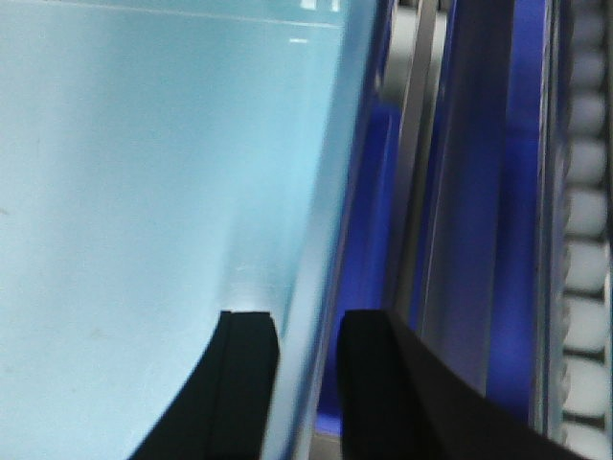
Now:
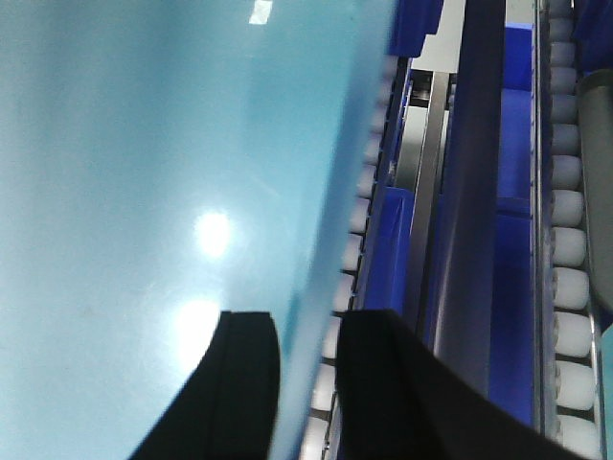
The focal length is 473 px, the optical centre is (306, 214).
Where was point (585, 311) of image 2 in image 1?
[603, 240]
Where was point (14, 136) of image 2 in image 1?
out of view
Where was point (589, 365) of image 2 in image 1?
[605, 301]
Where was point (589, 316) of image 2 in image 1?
[607, 246]
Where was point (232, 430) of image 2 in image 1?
on the gripper
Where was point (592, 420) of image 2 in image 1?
[607, 362]
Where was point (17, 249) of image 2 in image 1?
out of view
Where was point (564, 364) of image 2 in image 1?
[577, 300]
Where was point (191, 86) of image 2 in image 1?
out of view
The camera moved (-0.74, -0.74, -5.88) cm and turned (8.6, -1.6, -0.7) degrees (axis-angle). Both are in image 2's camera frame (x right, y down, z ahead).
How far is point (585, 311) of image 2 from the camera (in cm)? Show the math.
Same point in image 1: (603, 240)
Lens distortion: small
Corrected for the turn = (603, 240) rotated by (-8.6, 1.6, 0.7) degrees = (627, 317)
Parallax in x = 627 - 585 = 42 px
Pixels from centre = 627 - 306 = 321 px
Depth = (focal length * move right - pixels from centre * move ahead) / parallax = (473 * (-0.74) - 321 * (-5.88)) / 42 = (-350.02 - (-1887.48)) / 42 = 1537.46 / 42 = 36.6 cm
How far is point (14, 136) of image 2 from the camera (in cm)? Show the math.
Same point in image 1: out of view, so can't triangulate
Depth ≈ 22.5 cm
